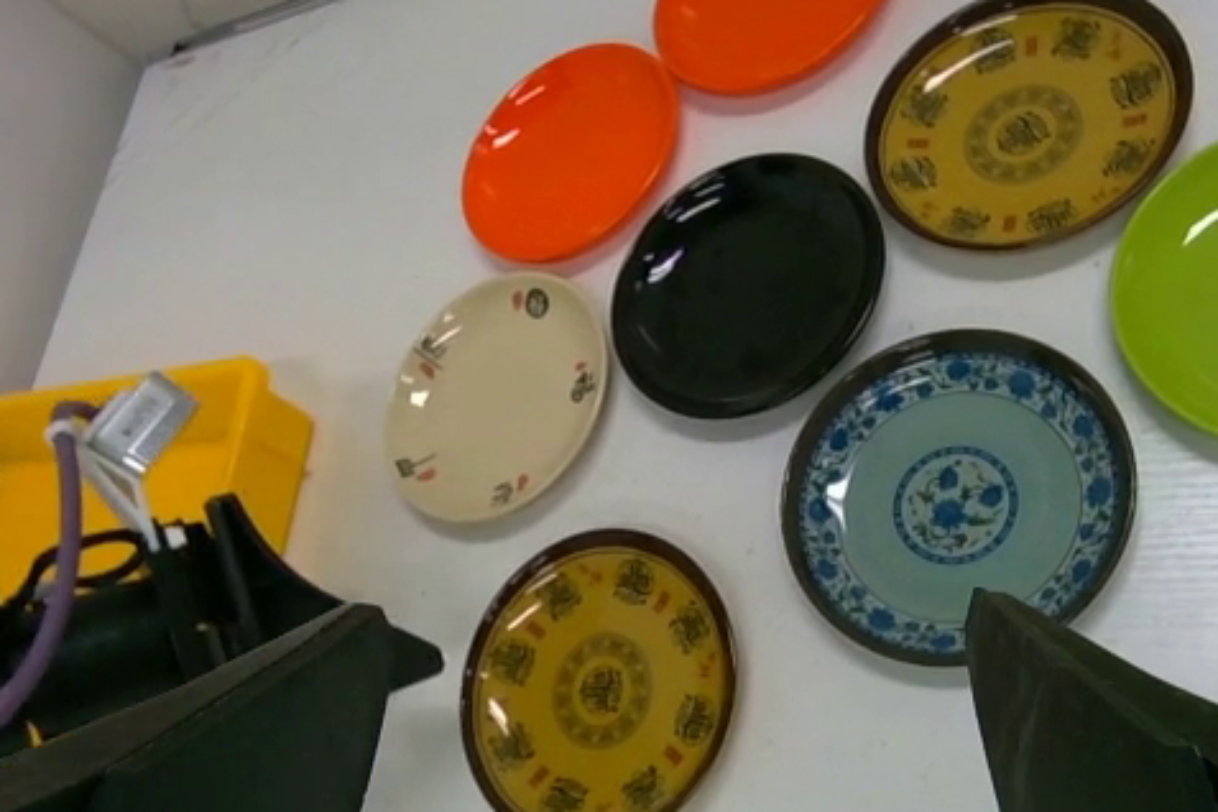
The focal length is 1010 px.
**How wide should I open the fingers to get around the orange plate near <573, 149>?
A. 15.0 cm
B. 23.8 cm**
A

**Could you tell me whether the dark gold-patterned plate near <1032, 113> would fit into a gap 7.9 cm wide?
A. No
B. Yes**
A

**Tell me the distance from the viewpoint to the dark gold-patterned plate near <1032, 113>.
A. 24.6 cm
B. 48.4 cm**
B

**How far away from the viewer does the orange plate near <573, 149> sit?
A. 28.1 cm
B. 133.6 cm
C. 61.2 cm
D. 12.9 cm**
C

